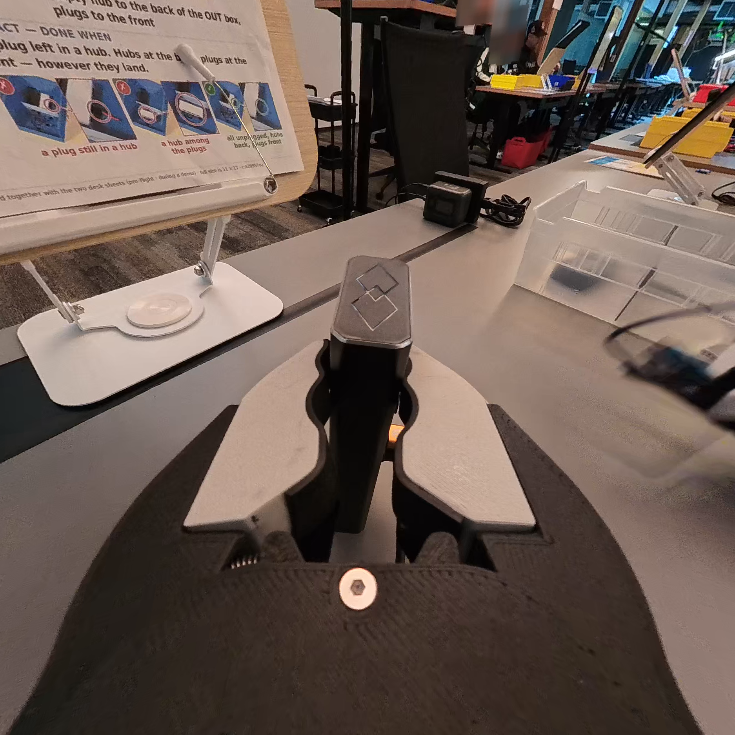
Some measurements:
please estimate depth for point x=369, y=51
About 77.4 in from the camera.

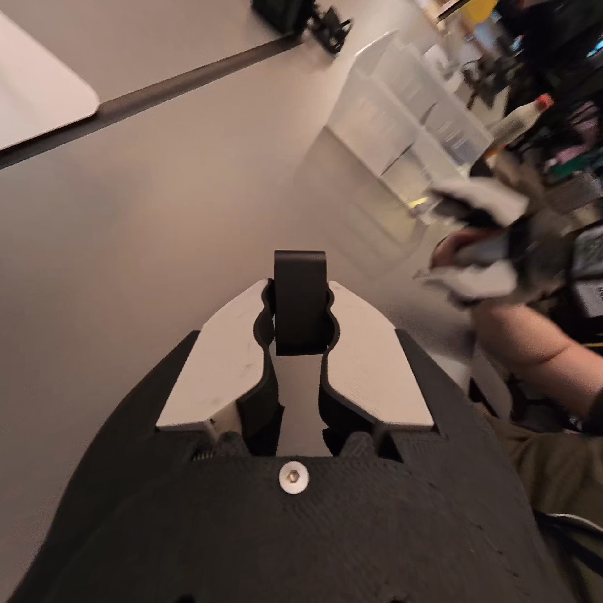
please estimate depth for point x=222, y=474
About 2.0 in from the camera.

